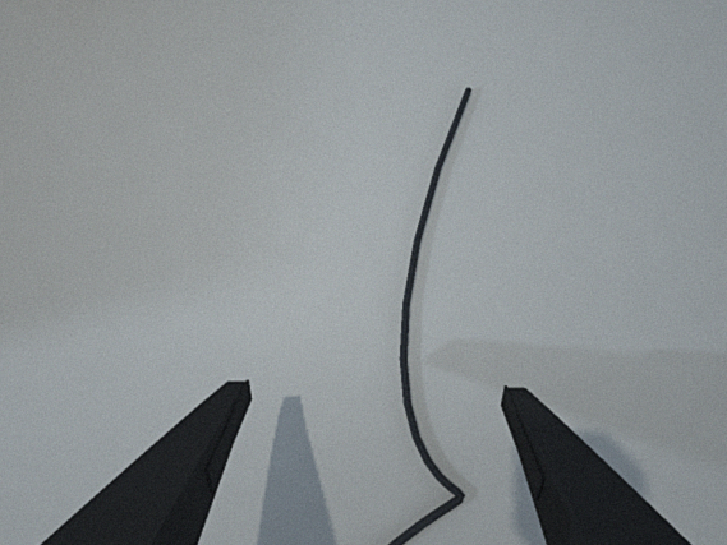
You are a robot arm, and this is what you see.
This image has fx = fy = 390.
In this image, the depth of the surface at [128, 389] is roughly 0.19 metres.
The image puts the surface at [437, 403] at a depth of 0.18 metres.
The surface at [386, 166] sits 0.21 metres from the camera.
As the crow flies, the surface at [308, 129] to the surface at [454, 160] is 0.08 metres.
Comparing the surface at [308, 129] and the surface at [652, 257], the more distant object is the surface at [308, 129].
